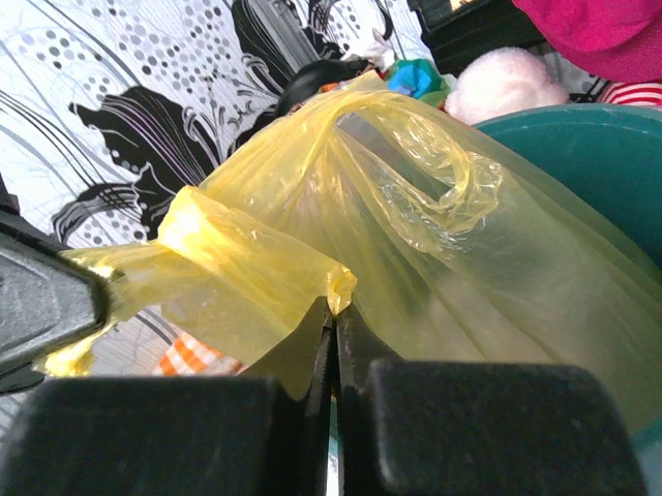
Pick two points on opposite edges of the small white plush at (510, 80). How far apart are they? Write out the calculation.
Real size ~ 12.3 cm
Edges: (449, 95), (547, 72)
Apparent size = sqrt((547 - 449)**2 + (95 - 72)**2) = 101 px
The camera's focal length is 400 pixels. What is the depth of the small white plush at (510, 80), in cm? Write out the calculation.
Distance = focal length * real size / apparent size = 400 * 12.3 / 101 = 48.7 cm
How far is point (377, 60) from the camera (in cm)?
73.2
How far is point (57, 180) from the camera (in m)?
0.63
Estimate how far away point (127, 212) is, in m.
0.70
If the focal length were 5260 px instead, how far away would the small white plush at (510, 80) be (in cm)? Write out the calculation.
Distance = focal length * real size / apparent size = 5260 * 12.3 / 101 = 640.6 cm
